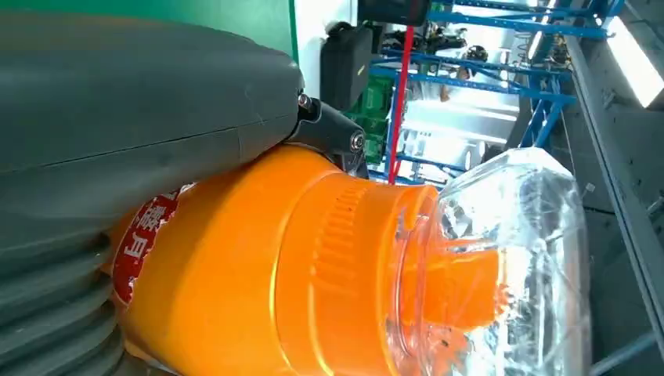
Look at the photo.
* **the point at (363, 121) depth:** 2.81 m
